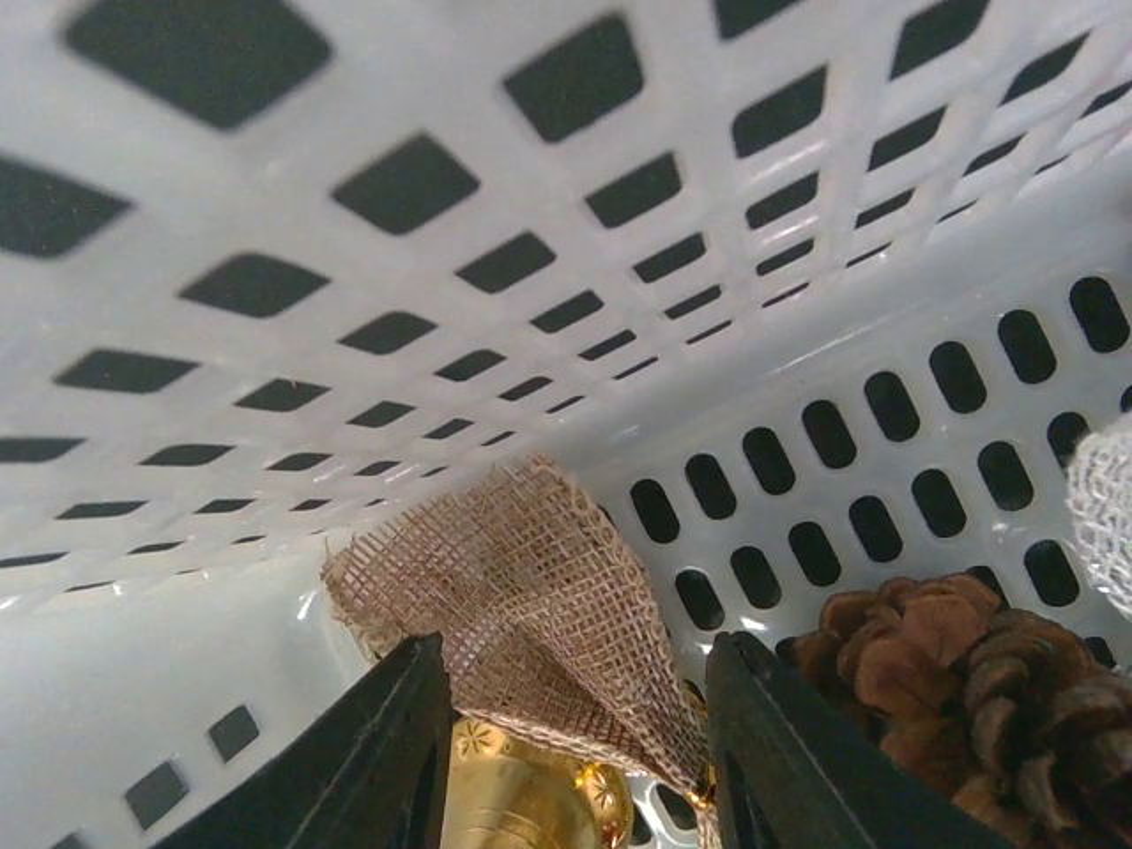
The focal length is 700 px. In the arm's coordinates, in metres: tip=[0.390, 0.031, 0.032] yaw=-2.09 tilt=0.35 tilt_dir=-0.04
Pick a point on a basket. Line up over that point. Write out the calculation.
Basket: pixel (780, 264)
Where the gripper would land: (584, 651)
Gap right in the image ≈ 0.024 m
Gap up in the image ≈ 0.053 m
Image right, in the arm's axes = (cos(yaw), sin(yaw)) = (cos(-2.09), sin(-2.09)) = (-0.496, -0.868)
Image up, in the arm's axes = (-sin(yaw), cos(yaw)) = (0.868, -0.496)
Move = gap right × image right + gap up × image up = 0.024 × (-0.496, -0.868) + 0.053 × (0.868, -0.496) = (0.034, -0.047) m
Goal = tip + move = (0.390, 0.031) + (0.034, -0.047) = (0.424, -0.016) m
Distance to move = √(0.034² + (-0.047)²) = 0.058 m
Lined up before moving (within 0.02 m)? 0.058 ≥ 0.02, so no
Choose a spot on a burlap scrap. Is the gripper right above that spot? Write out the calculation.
Burlap scrap: pixel (513, 566)
Where the gripper would land: (584, 651)
Gap right in the image ≈ -0.010 m
Gap up in the image ≈ 0.012 m
Image right, in the arm's axes = (cos(yaw), sin(yaw)) = (cos(-2.09), sin(-2.09)) = (-0.496, -0.868)
Image up, in the arm's axes = (-sin(yaw), cos(yaw)) = (0.868, -0.496)
Move = gap right × image right + gap up × image up = -0.010 × (-0.496, -0.868) + 0.012 × (0.868, -0.496) = (0.015, 0.003) m
Goal = tip + move = (0.390, 0.031) + (0.015, 0.003) = (0.405, 0.034) m
Distance to move = √(0.015² + 0.003²) = 0.015 m
Lined up (within 0.02 m)? 0.015 < 0.02, so yes
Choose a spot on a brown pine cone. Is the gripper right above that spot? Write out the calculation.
Brown pine cone: pixel (984, 699)
Where the gripper would land: (584, 651)
Gap right in the image ≈ 0.048 m
Gap up in the image ≈ 0.005 m (measured in the arm's xy plane; from this camera angle, the point appears below the landing spot)
Image right, in the arm's axes = (cos(yaw), sin(yaw)) = (cos(-2.09), sin(-2.09)) = (-0.496, -0.868)
Image up, in the arm's axes = (-sin(yaw), cos(yaw)) = (0.868, -0.496)
Move = gap right × image right + gap up × image up = 0.048 × (-0.496, -0.868) + 0.005 × (0.868, -0.496) = (-0.019, -0.044) m
Goal = tip + move = (0.390, 0.031) + (-0.019, -0.044) = (0.371, -0.013) m
Distance to move = √((-0.019)² + (-0.044)²) = 0.048 m
Lined up (within 0.02 m)? 0.048 ≥ 0.02, so no
